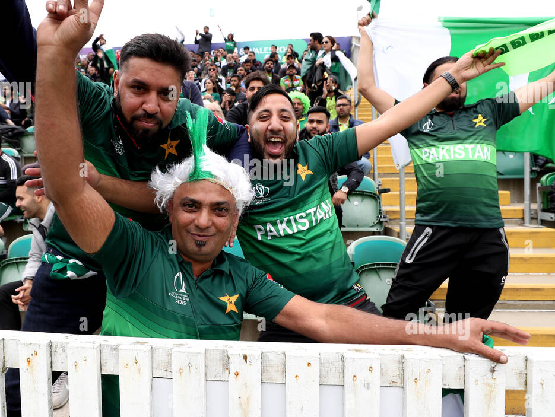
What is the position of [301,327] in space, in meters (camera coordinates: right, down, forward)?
(0.09, 0.44, 1.72)

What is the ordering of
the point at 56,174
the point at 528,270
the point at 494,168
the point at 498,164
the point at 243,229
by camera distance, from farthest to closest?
the point at 498,164, the point at 528,270, the point at 494,168, the point at 243,229, the point at 56,174

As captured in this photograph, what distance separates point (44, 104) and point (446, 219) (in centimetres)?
234

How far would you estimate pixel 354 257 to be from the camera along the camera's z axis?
3983 millimetres

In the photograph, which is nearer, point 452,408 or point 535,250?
point 452,408

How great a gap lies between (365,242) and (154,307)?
8.88 ft

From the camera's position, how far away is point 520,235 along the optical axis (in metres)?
5.02

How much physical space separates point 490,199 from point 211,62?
14016mm

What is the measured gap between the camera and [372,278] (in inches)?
149

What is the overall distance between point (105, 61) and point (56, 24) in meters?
9.52

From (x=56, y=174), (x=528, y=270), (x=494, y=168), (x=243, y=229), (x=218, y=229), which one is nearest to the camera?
(x=56, y=174)

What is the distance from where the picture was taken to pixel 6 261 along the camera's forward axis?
4058 mm

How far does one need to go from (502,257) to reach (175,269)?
80.6 inches

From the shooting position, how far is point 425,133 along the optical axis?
301 cm

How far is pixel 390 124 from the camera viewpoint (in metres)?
2.21

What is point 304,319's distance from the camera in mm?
1718

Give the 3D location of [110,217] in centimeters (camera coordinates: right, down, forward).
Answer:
(-56, 3, 150)

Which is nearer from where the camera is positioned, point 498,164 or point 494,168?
point 494,168

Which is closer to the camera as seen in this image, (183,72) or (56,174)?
(56,174)

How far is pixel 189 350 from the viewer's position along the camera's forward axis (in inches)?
52.8

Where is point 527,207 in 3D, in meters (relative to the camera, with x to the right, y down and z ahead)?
(2.88, -0.01, 5.39)

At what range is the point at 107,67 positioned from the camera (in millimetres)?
9719

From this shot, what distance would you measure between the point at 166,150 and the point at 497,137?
2963 millimetres
